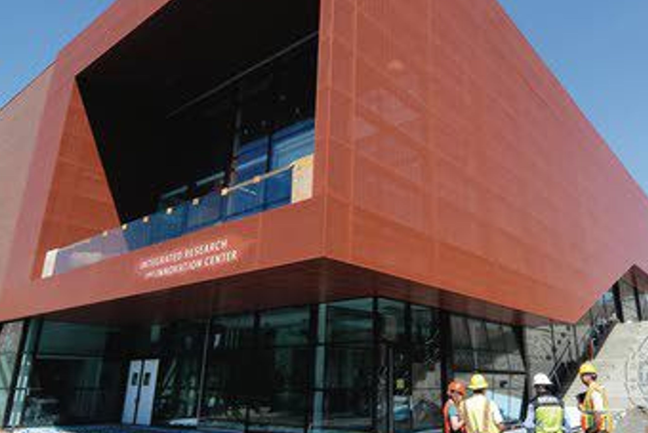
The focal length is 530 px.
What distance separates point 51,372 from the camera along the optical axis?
68.8 ft

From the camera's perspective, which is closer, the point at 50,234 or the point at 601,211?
the point at 50,234

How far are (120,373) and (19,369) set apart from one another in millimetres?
3504

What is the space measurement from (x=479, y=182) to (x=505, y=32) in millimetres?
8225

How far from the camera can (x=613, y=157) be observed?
34913 mm

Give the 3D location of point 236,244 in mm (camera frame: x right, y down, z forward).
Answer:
(-1887, 625, 12023)

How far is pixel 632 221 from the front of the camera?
36312 mm

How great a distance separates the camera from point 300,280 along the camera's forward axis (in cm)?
1248

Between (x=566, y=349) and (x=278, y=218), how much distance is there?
19.8 metres

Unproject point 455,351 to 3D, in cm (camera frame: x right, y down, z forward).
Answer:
(423, 434, 1665)

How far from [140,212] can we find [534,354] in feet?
58.1

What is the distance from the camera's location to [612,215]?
103ft

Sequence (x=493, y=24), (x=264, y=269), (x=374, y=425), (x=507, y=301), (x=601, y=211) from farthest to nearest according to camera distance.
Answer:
1. (x=601, y=211)
2. (x=493, y=24)
3. (x=507, y=301)
4. (x=374, y=425)
5. (x=264, y=269)

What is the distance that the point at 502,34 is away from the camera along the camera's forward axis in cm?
2011

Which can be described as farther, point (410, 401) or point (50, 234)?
point (50, 234)

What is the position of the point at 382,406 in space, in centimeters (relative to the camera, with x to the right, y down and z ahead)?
(157, 508, 1407)

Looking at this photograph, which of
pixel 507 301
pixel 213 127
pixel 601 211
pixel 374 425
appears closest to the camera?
pixel 374 425

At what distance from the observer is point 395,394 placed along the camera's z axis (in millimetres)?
14411

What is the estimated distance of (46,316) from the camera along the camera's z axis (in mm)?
19993

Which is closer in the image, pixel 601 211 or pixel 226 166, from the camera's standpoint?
pixel 226 166

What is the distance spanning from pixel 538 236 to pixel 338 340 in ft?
31.1

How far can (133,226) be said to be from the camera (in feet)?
51.6

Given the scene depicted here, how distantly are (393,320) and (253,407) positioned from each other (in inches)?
216
